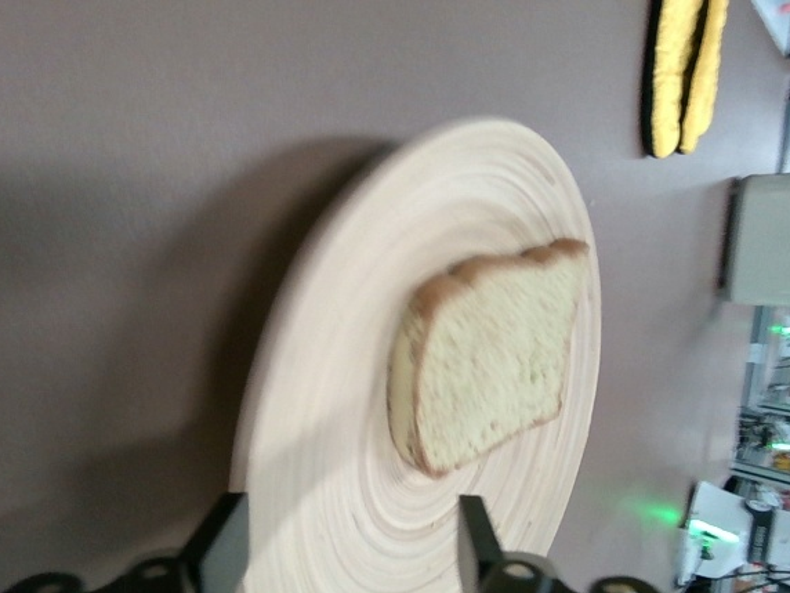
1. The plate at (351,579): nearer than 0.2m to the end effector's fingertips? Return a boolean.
true
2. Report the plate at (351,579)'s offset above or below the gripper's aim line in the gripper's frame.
0.058m down
